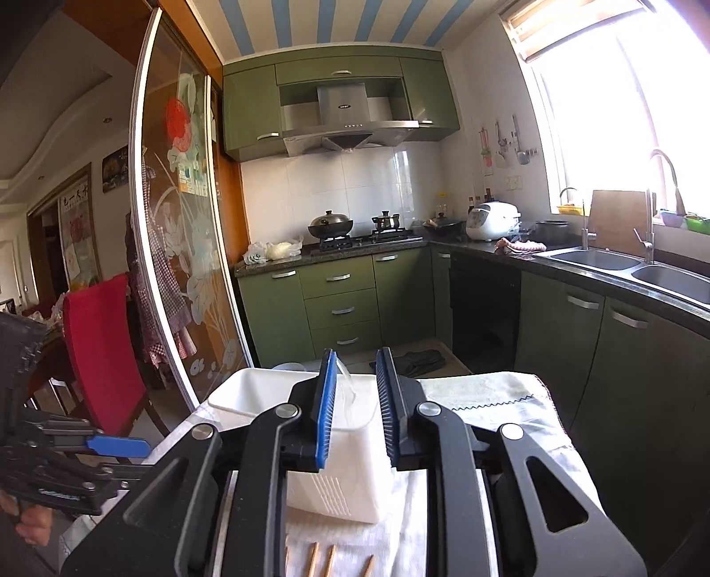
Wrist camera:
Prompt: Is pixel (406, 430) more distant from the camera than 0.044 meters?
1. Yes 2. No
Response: 1

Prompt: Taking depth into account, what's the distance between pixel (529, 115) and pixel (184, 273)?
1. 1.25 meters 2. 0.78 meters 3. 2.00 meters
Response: 3

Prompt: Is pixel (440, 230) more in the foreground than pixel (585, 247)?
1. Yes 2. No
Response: 2

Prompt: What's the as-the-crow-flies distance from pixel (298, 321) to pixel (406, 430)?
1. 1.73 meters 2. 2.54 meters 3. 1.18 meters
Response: 1

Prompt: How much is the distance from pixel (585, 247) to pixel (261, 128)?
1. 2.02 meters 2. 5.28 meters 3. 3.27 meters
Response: 1

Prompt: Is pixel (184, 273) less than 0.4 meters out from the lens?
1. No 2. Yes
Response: 1

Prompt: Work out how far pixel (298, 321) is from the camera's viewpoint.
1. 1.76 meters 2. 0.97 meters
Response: 1

